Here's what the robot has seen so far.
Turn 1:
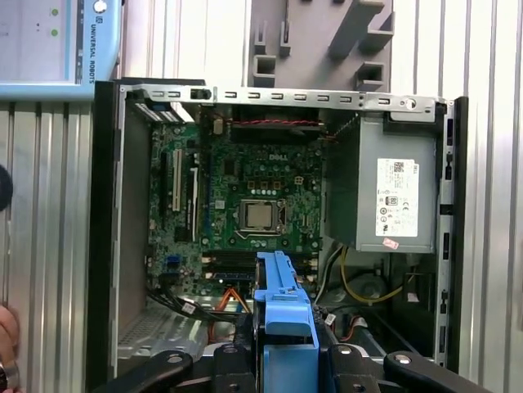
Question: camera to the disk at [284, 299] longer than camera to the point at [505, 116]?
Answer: No

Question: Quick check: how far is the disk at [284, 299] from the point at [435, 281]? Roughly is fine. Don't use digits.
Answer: Two hundred thirty-seven millimetres

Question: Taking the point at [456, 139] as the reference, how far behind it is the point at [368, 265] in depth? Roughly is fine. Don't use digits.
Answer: One hundred sixty-two millimetres

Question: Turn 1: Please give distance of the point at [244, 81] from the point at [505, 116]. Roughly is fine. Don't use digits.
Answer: Three hundred ninety-eight millimetres

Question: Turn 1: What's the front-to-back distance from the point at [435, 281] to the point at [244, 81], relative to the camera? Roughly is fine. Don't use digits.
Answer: One hundred fifty-six millimetres

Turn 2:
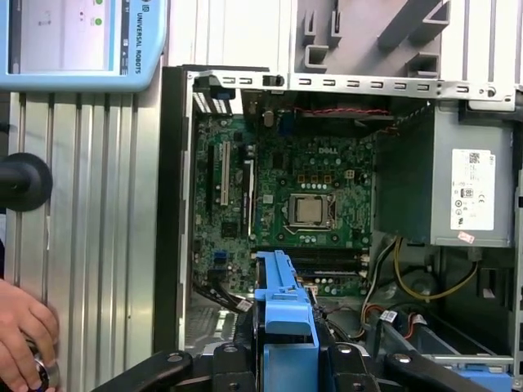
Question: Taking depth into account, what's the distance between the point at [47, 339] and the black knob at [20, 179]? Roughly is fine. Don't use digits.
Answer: Two hundred twenty-two millimetres

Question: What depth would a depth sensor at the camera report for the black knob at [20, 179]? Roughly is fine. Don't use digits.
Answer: Four hundred thirty-three millimetres

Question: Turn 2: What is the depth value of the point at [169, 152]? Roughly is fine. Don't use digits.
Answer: Two hundred eighty-nine millimetres

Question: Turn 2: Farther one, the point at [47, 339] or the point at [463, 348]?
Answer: The point at [47, 339]

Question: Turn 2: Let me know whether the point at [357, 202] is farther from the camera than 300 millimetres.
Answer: Yes

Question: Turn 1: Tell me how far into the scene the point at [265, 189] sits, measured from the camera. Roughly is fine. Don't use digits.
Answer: Four hundred fifty-five millimetres

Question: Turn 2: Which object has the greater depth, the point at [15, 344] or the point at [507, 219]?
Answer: The point at [15, 344]

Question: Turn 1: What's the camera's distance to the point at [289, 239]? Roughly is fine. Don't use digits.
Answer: Four hundred sixty-three millimetres

